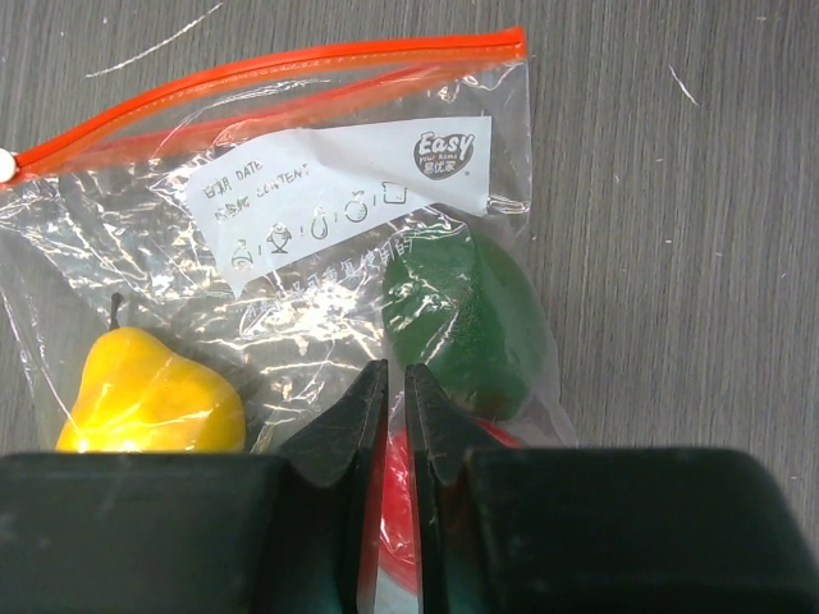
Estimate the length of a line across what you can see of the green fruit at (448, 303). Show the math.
Real span ≈ 7.9 cm
Opposite edges: (389, 265), (545, 368)
Span in pixels = √((545 - 389)² + (368 - 265)²) = 187 px
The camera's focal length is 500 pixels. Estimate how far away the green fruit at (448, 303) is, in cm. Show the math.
Depth = focal length × real span / span in pixels = 500 × 7.9 / 187 = 21.1 cm
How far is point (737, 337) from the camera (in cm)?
26.0
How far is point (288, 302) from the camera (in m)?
0.24
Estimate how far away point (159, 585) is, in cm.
3.0
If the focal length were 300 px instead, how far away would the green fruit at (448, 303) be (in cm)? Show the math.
Depth = focal length × real span / span in pixels = 300 × 7.9 / 187 = 12.7 cm
